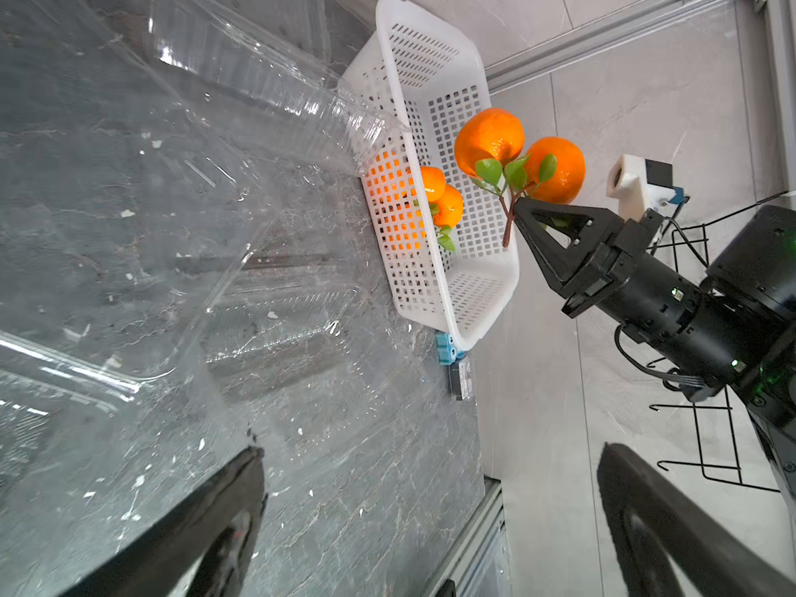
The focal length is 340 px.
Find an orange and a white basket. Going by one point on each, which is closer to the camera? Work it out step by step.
Orange: pixel (493, 134), depth ~ 30.3 cm
White basket: pixel (417, 68), depth ~ 45.7 cm
Depths: 30.3 < 45.7
Answer: orange
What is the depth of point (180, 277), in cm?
24.7
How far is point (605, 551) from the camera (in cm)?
60.7
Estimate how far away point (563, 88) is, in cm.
59.1
